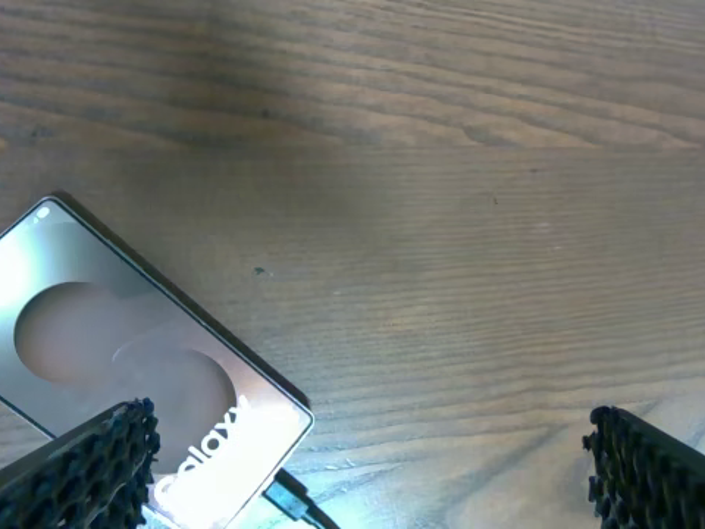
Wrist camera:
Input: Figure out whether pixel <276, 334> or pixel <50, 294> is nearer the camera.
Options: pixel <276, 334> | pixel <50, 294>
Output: pixel <50, 294>
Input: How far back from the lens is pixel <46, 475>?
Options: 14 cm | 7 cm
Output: 7 cm
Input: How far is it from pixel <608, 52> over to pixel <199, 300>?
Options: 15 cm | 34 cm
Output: 34 cm
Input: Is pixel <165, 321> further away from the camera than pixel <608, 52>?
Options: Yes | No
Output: No
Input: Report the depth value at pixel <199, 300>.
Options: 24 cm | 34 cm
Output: 24 cm
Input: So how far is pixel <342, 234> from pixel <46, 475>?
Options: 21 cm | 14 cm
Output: 21 cm
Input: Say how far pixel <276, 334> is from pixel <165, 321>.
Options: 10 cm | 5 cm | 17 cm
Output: 5 cm
